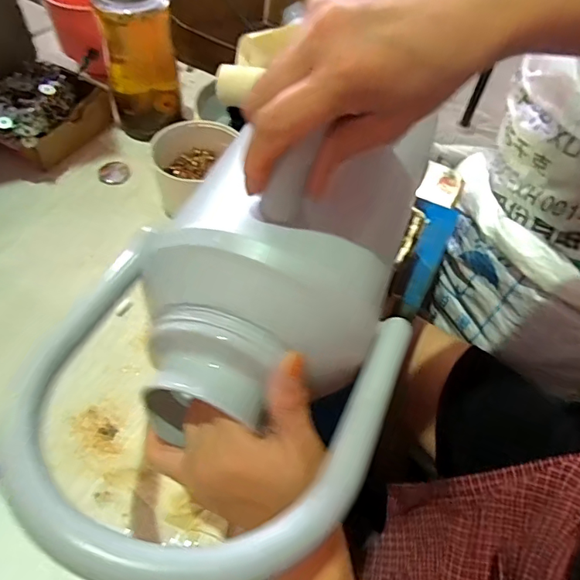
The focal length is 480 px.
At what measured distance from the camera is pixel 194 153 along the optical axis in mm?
607

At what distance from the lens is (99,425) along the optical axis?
437mm

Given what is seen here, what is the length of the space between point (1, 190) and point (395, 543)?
66.9cm

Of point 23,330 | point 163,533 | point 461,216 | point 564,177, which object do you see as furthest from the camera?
point 461,216

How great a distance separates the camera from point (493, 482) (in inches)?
21.54

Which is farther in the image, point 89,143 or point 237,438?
point 89,143

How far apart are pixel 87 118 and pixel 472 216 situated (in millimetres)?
549

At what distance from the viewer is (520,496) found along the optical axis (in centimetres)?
51.0

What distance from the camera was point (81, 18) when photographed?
27.15 inches

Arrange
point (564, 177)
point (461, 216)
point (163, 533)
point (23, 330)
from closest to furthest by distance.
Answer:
point (163, 533) < point (23, 330) < point (564, 177) < point (461, 216)

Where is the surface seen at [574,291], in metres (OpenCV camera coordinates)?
(0.361, 0.002, 0.607)

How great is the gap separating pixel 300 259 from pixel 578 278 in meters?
0.489

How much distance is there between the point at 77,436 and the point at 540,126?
59.9 cm

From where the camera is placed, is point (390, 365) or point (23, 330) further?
point (23, 330)

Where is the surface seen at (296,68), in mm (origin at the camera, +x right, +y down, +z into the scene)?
(3, -100, 218)

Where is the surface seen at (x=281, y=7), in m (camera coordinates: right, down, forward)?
(-0.024, -0.859, 1.467)

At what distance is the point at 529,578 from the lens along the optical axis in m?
0.416

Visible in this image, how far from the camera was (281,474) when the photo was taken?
249 millimetres

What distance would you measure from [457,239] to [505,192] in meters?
0.110

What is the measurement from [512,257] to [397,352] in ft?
1.363

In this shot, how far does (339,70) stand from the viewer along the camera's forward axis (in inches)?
8.12

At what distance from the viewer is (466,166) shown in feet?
2.549

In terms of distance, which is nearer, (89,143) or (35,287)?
(35,287)
